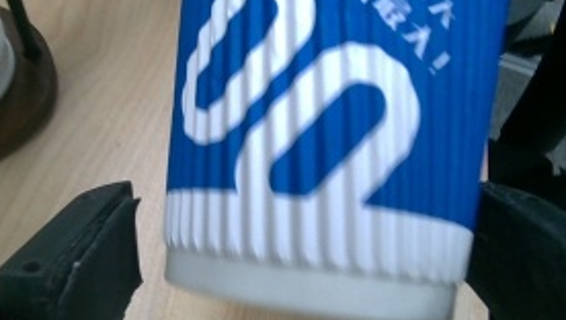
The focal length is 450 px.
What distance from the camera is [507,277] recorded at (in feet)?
0.28

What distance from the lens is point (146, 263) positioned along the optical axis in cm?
18.7

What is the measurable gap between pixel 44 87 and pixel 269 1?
179 millimetres

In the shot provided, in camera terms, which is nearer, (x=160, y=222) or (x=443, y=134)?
(x=443, y=134)

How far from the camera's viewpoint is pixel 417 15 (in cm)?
7.4

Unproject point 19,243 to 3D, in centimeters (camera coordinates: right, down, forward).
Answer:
(-11.2, 3.5, 18.0)

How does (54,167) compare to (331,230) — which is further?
(54,167)

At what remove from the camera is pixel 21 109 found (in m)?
0.20

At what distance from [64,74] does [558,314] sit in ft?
0.77

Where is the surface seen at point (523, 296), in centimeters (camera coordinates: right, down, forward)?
(4.3, 2.5, 8.1)

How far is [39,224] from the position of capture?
0.609 ft

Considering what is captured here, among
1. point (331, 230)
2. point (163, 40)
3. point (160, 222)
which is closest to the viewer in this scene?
point (331, 230)

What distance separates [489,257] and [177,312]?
0.13 meters

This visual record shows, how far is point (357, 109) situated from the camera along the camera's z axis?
0.239 feet

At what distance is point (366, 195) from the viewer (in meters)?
0.07

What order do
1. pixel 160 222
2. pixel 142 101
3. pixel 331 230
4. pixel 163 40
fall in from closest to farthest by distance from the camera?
pixel 331 230
pixel 160 222
pixel 142 101
pixel 163 40

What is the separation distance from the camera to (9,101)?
20.2cm

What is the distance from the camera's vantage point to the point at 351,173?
7.3 cm

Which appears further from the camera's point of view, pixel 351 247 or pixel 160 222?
pixel 160 222

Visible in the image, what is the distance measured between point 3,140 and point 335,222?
0.593 ft

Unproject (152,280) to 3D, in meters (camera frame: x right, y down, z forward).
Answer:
(-0.055, 0.051, 0.183)

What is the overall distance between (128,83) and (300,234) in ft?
0.63
